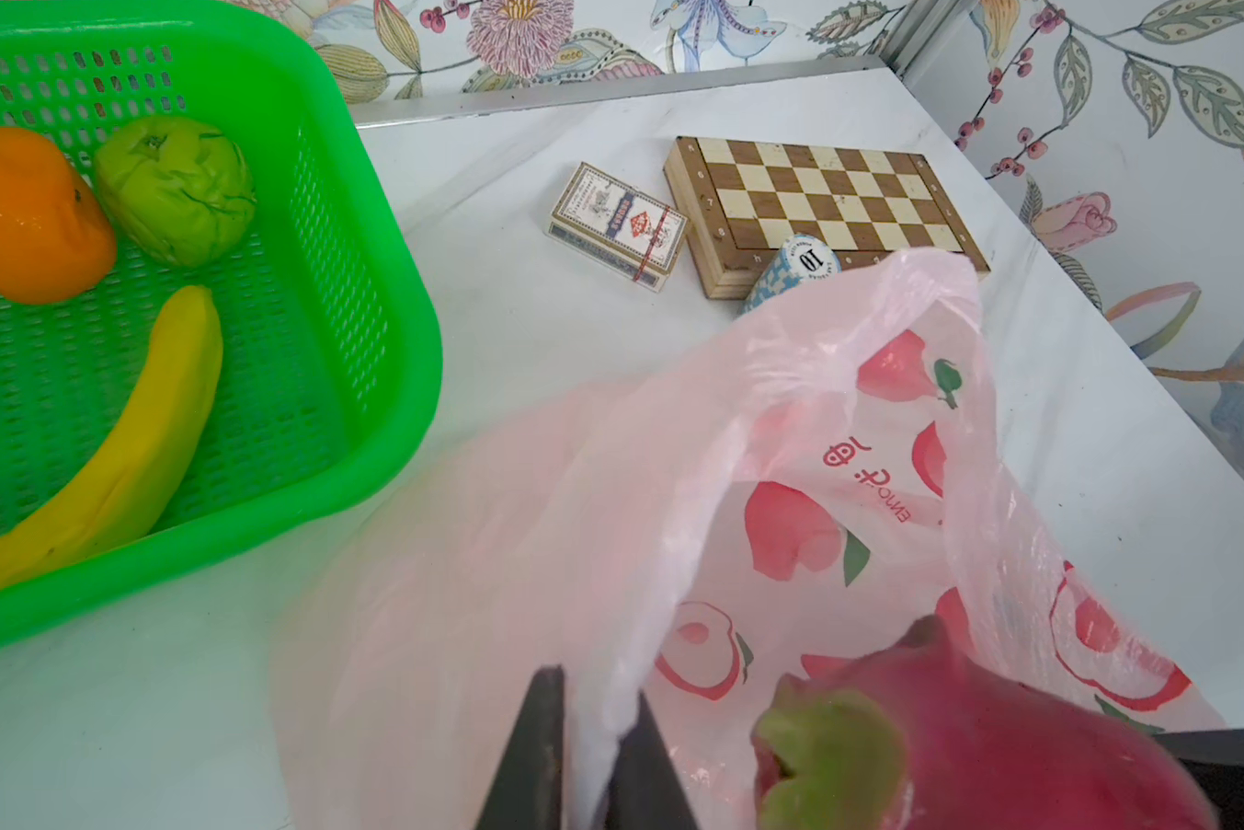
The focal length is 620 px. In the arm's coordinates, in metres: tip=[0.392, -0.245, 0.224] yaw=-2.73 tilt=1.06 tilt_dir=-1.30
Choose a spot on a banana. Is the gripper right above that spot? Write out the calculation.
Banana: pixel (105, 509)
Where the gripper would land: (457, 761)
Offset right in the image ≈ -0.151 m
Offset up in the image ≈ 0.080 m
Image right, in the arm's axes = (cos(yaw), sin(yaw)) = (cos(-2.73), sin(-2.73)) = (-0.916, -0.400)
Image up, in the arm's axes = (-sin(yaw), cos(yaw)) = (0.400, -0.916)
Move = offset right * image right + offset up * image up = -0.151 * (-0.916, -0.400) + 0.080 * (0.400, -0.916) = (0.170, -0.013) m
Goal = tip + move = (0.392, -0.245) + (0.170, -0.013) = (0.562, -0.258) m
Length of the move = sqrt(0.170^2 + (-0.013)^2) = 0.170 m
Lined up (within 0.02 m)? 0.170 >= 0.02, so no
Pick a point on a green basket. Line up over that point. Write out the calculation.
Green basket: pixel (0, 386)
Where the gripper would land: (457, 761)
Offset right in the image ≈ -0.227 m
Offset up in the image ≈ 0.140 m
Image right, in the arm's axes = (cos(yaw), sin(yaw)) = (cos(-2.73), sin(-2.73)) = (-0.916, -0.400)
Image up, in the arm's axes = (-sin(yaw), cos(yaw)) = (0.400, -0.916)
Move = offset right * image right + offset up * image up = -0.227 * (-0.916, -0.400) + 0.140 * (0.400, -0.916) = (0.264, -0.037) m
Goal = tip + move = (0.392, -0.245) + (0.264, -0.037) = (0.656, -0.282) m
Length of the move = sqrt(0.264^2 + (-0.037)^2) = 0.267 m
Lined up to begin with (within 0.02 m)? 0.267 >= 0.02, so no
